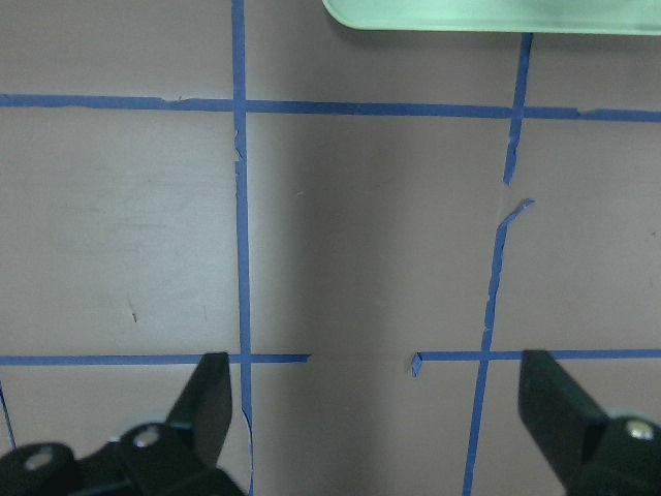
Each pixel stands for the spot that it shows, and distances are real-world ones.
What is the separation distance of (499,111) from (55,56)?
36.6cm

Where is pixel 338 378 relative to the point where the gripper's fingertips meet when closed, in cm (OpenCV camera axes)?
(-1.2, 9.4, 32.5)

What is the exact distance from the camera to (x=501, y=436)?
20.44 inches

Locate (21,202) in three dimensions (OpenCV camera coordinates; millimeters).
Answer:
(-271, -38, 410)

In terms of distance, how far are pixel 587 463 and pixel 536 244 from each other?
0.398m

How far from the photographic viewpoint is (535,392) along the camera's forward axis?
0.432 ft

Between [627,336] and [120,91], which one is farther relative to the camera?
[627,336]

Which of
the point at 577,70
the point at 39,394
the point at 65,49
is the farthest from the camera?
the point at 39,394

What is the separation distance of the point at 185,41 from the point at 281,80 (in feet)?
0.264

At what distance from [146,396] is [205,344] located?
82mm

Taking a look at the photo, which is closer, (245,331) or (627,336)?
(245,331)

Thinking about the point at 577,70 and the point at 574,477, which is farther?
the point at 577,70

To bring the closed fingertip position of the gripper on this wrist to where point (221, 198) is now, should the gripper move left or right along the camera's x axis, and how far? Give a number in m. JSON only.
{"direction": "left", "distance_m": 0.114}

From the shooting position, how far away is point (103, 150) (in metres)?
0.403

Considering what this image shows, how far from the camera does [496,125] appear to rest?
16.57 inches

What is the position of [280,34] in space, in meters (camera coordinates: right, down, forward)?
(-0.047, -0.170, 0.388)

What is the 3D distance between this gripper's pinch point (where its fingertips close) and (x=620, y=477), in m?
0.087

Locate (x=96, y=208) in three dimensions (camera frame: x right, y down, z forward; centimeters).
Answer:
(-20.9, -3.3, 41.7)

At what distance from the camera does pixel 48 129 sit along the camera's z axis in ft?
1.297

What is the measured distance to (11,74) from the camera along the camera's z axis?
382 millimetres

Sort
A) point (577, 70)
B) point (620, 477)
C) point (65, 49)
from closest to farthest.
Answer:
point (620, 477), point (65, 49), point (577, 70)

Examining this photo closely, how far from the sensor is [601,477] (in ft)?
0.257

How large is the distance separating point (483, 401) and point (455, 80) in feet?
1.055

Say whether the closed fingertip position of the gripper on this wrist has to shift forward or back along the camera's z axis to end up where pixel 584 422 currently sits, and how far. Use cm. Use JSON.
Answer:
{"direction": "back", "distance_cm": 5.2}

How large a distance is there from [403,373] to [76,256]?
1.069 feet

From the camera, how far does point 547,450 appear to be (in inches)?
4.89

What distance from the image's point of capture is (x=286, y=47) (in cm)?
39.1
